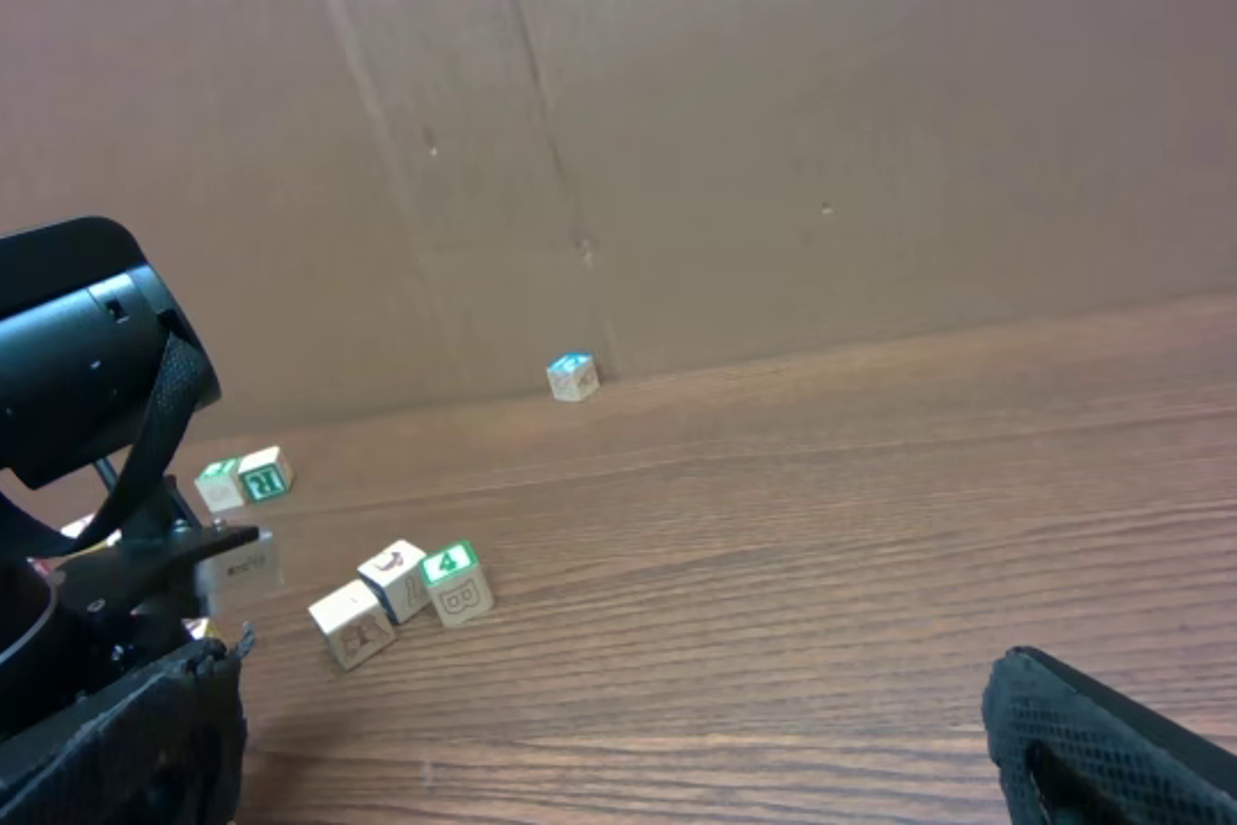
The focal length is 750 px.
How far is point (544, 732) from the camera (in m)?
0.325
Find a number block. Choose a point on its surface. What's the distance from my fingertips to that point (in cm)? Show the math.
Where the fingertips would meet: pixel (631, 682), depth ≈ 9.5 cm
Number block: pixel (452, 574), depth ≈ 39.5 cm
Forward = object depth - fingertip depth = 39.5 - 9.5 = 30.0 cm
Right of the fingertips ≈ -9.6 cm
Down from the fingertips ≈ 5.3 cm
Total distance = √(forward² + right² + down²) = √(30.0² + (-9.6)² + 5.3²) = 31.9 cm
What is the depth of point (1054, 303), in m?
0.560
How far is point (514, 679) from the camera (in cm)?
35.7
